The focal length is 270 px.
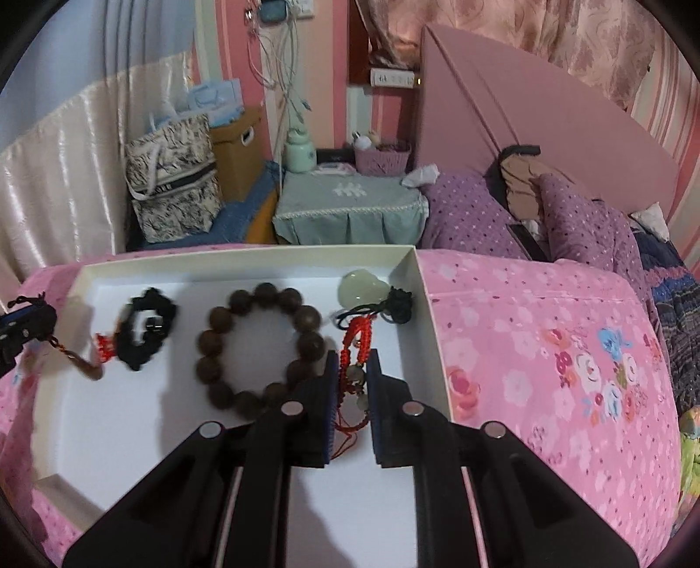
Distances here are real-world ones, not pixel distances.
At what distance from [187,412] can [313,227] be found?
685mm

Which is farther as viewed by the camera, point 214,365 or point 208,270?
point 208,270

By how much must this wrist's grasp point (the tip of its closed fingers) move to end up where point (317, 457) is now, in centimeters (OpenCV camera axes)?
(-1.0, 0.8, -6.9)

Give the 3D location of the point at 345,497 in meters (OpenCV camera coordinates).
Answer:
(-0.003, 0.121, 0.120)

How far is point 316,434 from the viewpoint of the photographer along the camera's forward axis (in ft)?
0.218

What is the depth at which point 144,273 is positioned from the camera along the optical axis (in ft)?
0.634

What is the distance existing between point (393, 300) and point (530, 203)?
778 mm

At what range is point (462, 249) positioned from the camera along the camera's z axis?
0.631 metres

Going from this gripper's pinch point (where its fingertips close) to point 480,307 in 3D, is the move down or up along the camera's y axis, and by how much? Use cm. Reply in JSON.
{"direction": "up", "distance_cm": 2.1}

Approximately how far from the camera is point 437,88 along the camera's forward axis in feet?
2.073

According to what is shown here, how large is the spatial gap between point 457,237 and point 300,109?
26.93 inches

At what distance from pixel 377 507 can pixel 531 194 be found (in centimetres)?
91.3

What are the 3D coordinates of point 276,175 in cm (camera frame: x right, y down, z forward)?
(-27.9, -42.0, 92.5)

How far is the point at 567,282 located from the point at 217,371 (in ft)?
1.054

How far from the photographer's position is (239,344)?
0.176 meters

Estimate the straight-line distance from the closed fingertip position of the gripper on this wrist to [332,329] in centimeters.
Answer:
5.9

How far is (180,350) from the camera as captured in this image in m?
0.170

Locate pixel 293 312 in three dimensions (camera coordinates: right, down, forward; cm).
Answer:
(-3.9, 1.7, 18.3)

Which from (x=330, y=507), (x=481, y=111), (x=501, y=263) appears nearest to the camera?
(x=330, y=507)

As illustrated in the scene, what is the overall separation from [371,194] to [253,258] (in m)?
0.690

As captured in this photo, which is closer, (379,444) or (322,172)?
(379,444)

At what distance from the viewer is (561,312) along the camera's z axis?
18.7 cm

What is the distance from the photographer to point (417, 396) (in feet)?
0.507

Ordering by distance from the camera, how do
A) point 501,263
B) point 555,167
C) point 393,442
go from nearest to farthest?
point 393,442 < point 501,263 < point 555,167

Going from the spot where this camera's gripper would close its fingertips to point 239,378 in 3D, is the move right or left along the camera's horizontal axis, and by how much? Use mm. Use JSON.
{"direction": "left", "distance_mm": 75}

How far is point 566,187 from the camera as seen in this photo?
58.4 centimetres

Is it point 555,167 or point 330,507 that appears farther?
point 555,167
